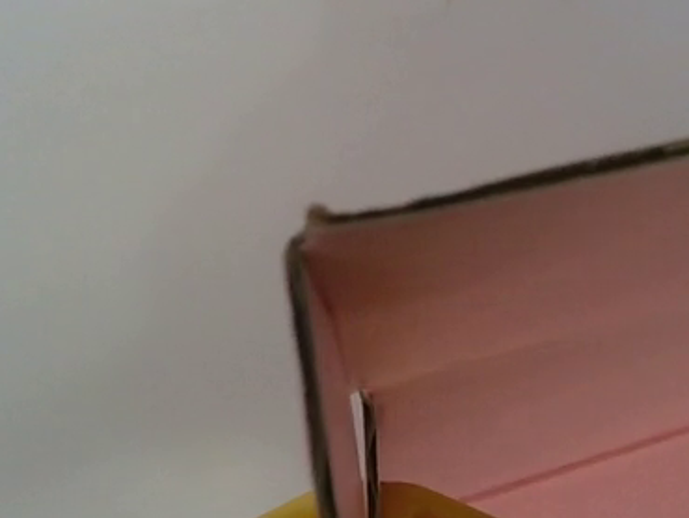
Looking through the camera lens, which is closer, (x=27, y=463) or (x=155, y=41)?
(x=27, y=463)

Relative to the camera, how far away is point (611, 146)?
234 mm

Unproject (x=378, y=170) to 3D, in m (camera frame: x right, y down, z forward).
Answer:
(0.011, -0.029, 0.237)

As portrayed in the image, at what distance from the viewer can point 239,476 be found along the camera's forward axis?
211mm

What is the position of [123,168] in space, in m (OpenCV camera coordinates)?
(-0.072, -0.030, 0.243)

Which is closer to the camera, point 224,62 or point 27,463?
point 27,463

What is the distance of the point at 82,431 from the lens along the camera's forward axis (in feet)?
0.713

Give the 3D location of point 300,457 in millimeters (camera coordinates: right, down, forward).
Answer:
(-12, 57, 212)

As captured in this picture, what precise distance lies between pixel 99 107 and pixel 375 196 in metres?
0.099

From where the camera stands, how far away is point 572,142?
236mm

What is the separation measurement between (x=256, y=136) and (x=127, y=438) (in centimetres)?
10.3

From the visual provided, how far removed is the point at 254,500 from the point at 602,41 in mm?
187

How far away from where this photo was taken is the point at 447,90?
0.245m

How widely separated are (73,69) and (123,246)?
69 millimetres

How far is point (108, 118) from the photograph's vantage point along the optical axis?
24.8cm

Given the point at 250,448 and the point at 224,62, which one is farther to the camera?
the point at 224,62

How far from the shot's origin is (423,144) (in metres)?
0.239

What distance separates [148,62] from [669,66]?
0.179m

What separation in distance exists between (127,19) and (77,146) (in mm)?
51

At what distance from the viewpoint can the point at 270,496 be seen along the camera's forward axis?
209 mm

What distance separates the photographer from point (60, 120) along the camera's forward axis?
249 mm
